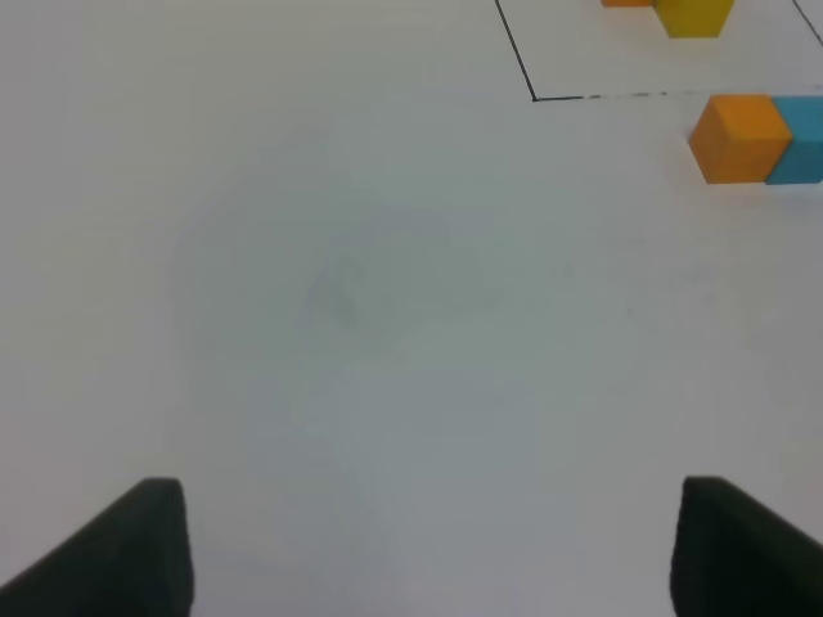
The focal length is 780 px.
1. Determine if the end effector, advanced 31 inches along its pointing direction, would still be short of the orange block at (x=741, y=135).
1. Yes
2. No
2
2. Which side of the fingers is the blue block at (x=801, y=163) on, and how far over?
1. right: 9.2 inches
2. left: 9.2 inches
1
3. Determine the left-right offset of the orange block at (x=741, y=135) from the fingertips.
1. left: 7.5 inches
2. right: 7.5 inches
2
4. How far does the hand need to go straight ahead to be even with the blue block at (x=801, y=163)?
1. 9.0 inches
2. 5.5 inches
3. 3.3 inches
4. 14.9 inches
4
